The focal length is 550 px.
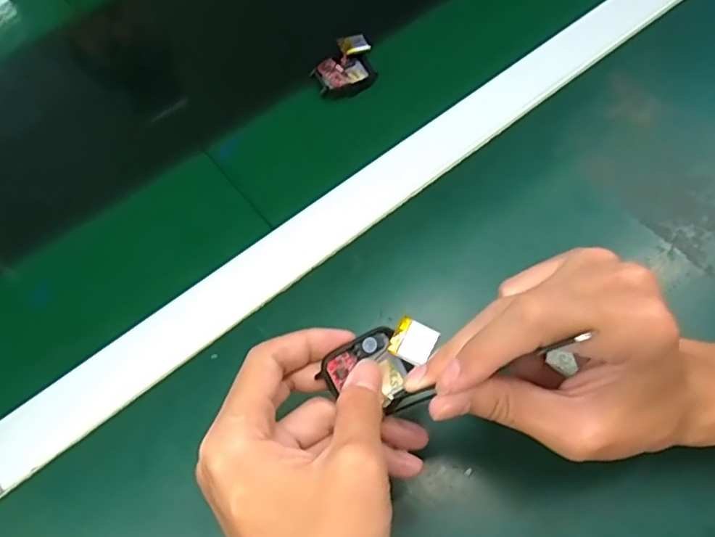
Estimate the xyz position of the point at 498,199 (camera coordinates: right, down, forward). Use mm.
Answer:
(98, -48, 385)

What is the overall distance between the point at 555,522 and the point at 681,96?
0.33m

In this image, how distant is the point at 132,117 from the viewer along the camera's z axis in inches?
41.75

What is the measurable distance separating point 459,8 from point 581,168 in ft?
0.60

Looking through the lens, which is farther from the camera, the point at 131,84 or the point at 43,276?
the point at 131,84

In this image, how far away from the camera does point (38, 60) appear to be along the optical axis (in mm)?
909

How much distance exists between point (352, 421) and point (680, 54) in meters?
0.40

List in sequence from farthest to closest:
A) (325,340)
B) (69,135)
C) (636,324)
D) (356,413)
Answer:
1. (69,135)
2. (325,340)
3. (356,413)
4. (636,324)

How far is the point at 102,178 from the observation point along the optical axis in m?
1.03

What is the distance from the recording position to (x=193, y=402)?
0.33 meters

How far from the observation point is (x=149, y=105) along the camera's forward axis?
3.533ft

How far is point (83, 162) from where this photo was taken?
1.00 meters

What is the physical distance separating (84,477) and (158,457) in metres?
0.04

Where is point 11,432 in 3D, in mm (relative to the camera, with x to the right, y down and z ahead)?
(-204, 97, 327)

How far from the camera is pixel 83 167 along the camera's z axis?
1.00m

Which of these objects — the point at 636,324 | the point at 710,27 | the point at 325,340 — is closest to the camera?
the point at 636,324

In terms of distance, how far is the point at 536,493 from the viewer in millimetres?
298

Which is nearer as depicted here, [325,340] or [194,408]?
[325,340]

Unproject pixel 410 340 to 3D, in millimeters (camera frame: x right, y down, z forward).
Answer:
(27, 36, 276)

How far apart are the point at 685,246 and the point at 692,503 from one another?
0.532 feet

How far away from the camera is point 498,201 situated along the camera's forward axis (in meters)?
0.39

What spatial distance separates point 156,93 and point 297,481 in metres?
1.03
